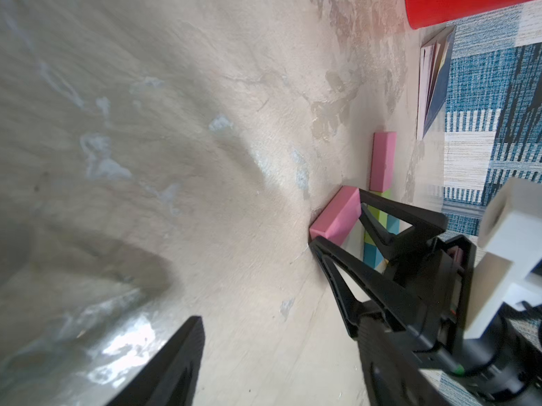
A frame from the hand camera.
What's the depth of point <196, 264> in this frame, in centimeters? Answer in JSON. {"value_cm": 11.1}
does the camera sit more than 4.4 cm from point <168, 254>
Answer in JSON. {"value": true}
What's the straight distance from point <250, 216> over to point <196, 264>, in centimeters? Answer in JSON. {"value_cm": 3.6}
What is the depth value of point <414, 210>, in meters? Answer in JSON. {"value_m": 0.184}
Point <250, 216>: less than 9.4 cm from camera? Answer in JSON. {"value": false}
